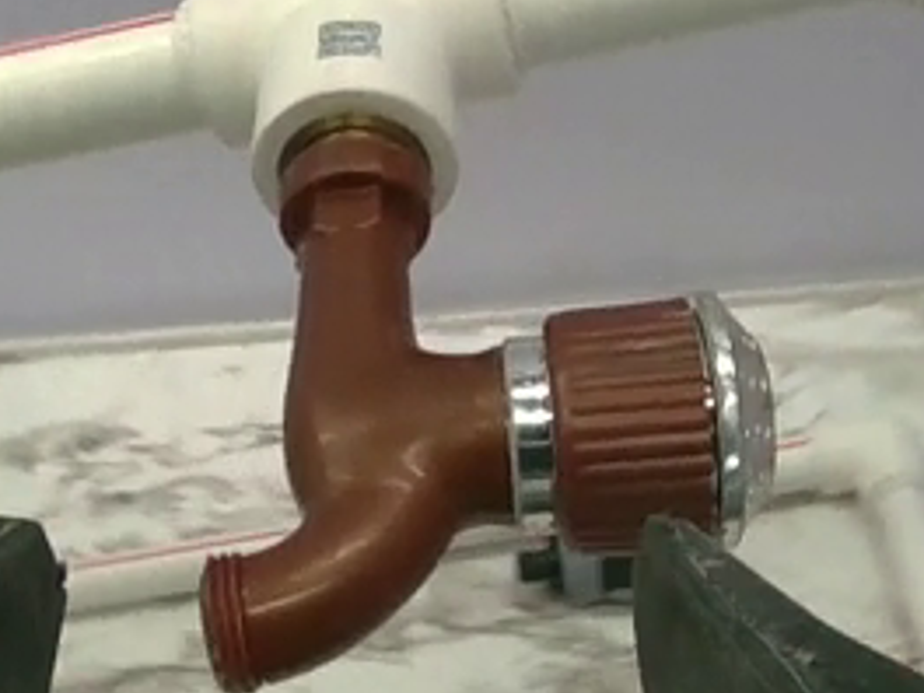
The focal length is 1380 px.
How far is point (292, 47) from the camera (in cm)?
24.9
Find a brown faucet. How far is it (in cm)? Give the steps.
Location: (635, 425)
Edges: (283, 402), (754, 495)
Span in pixels = √((754 - 283)² + (495 - 402)²) = 480 px
True span ≈ 6.9 cm
Depth = focal length × true span / span in pixels = 1380 × 6.9 / 480 = 19.8 cm
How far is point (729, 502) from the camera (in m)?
0.185
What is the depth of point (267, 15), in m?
0.261
